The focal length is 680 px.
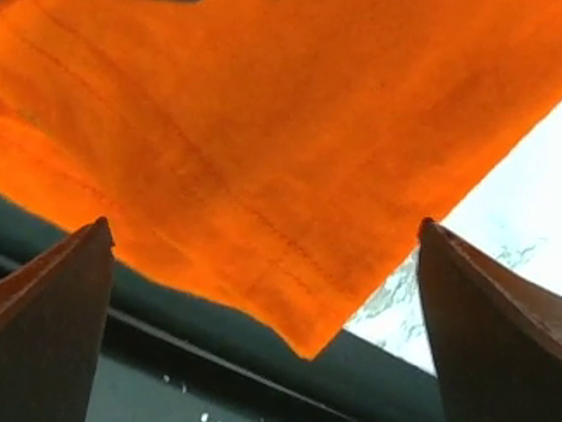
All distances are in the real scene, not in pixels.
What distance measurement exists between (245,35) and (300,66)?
15 mm

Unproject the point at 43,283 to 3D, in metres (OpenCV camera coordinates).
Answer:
(-0.038, 0.011, 0.108)

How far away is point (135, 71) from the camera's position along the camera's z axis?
0.142 m

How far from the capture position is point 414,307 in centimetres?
20.6

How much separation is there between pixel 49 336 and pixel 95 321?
29mm

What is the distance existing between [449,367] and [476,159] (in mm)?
66

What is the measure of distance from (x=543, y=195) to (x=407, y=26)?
74 mm

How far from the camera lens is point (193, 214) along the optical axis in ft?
0.534

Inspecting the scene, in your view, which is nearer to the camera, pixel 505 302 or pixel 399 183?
pixel 505 302

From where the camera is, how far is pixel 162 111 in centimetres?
14.8

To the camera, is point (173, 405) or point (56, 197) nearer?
point (56, 197)

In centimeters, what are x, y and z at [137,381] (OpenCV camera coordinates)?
(-4.1, 4.8, 19.7)

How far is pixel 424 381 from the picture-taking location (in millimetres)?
225

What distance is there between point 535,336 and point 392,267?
0.094m

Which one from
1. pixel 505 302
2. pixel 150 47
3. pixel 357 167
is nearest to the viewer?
pixel 505 302

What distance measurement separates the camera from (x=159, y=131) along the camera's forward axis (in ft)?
0.492

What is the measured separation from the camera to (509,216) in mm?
197

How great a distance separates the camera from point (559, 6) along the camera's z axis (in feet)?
0.518

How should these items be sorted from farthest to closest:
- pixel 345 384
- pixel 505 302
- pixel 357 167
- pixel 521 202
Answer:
1. pixel 345 384
2. pixel 521 202
3. pixel 357 167
4. pixel 505 302

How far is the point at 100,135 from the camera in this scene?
147 mm

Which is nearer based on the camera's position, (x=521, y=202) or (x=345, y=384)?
(x=521, y=202)

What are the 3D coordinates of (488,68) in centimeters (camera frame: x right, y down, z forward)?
(5.1, -3.5, 16.2)
